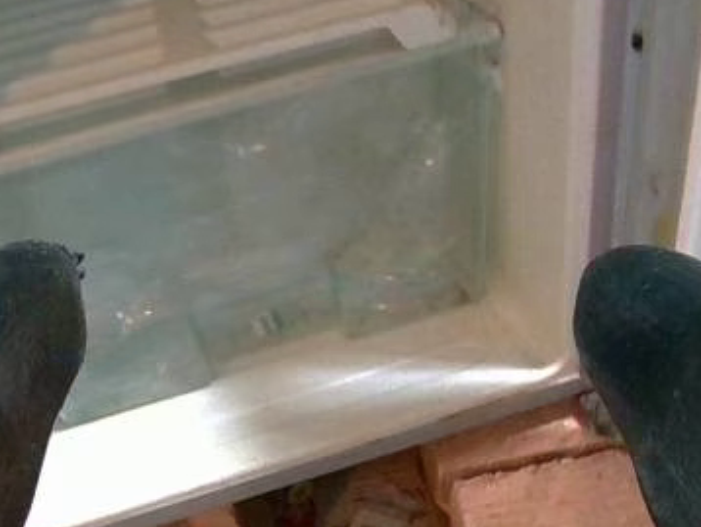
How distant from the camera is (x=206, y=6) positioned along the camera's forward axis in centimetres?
51.9

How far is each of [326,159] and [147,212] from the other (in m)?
0.12

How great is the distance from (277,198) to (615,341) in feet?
1.43

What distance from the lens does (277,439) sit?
1.798ft

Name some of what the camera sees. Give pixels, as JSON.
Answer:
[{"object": "clear crisper drawer", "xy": [224, 220]}]

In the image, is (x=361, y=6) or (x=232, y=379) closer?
(x=361, y=6)

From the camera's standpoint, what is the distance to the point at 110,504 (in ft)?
1.73

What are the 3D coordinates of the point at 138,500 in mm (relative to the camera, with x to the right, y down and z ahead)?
(-141, 157, 526)

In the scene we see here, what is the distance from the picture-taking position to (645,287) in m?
0.09

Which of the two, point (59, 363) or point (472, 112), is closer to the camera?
point (59, 363)

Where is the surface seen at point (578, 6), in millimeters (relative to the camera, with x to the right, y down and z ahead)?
(111, -126, 397)

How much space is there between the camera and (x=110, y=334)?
0.54 m

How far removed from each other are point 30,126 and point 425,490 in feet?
1.34

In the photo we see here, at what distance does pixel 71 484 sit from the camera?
1.769ft

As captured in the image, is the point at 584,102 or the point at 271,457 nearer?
the point at 584,102

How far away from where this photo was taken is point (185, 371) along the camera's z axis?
0.58m

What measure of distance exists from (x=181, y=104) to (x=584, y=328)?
38.8 cm

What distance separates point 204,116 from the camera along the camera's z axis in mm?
463
